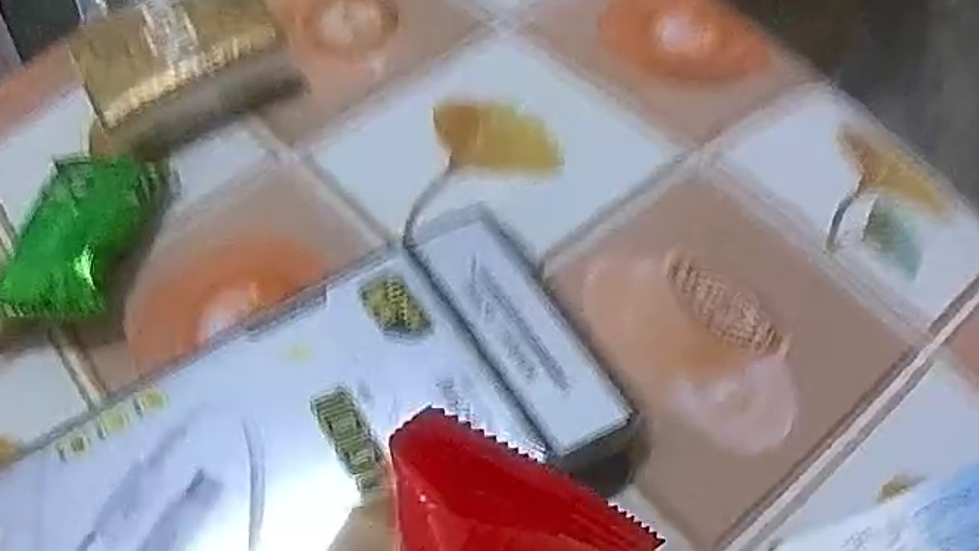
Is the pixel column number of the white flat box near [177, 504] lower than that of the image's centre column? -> yes
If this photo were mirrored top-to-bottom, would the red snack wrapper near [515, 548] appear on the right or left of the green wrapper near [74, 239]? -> right
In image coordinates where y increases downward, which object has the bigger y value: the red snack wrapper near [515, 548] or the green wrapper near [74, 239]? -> the red snack wrapper
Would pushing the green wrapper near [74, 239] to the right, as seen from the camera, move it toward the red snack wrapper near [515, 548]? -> yes
